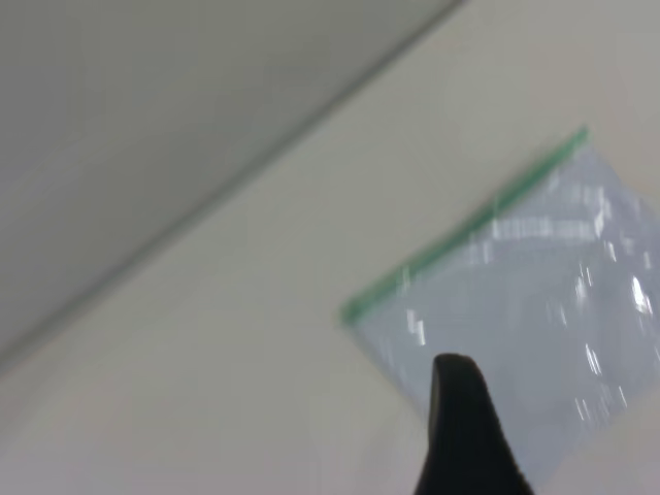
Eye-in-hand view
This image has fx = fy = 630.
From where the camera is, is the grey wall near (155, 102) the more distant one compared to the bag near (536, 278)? No.
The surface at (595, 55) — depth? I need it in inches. Roughly 26 inches.
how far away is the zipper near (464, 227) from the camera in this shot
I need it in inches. Roughly 25 inches.
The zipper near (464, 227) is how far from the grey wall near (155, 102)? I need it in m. Roughly 0.31 metres.
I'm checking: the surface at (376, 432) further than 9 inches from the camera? Yes.
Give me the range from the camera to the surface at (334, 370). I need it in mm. Roughly 606 millimetres.
